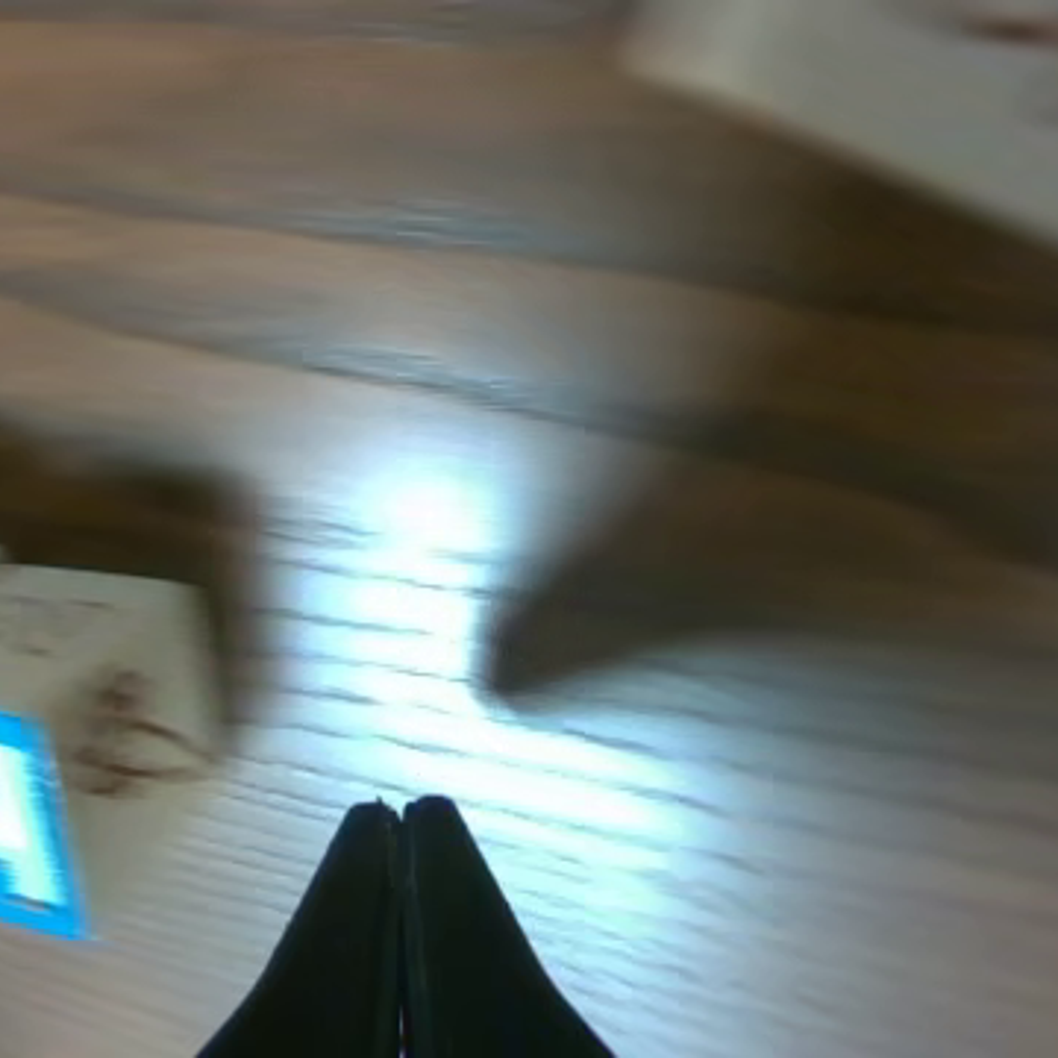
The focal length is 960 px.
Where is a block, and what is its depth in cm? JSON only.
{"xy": [27, 715], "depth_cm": 9.3}
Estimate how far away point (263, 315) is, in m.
0.100
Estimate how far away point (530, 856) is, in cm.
11.4
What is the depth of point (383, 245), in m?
0.092
